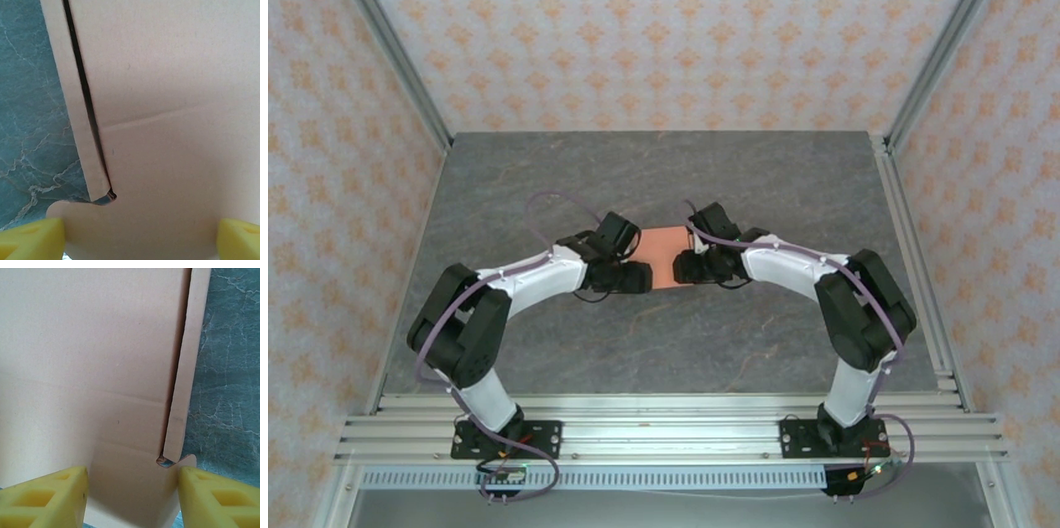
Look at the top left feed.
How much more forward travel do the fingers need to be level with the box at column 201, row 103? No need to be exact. Roughly 1 inch
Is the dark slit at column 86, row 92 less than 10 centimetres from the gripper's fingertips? Yes
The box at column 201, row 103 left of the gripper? No
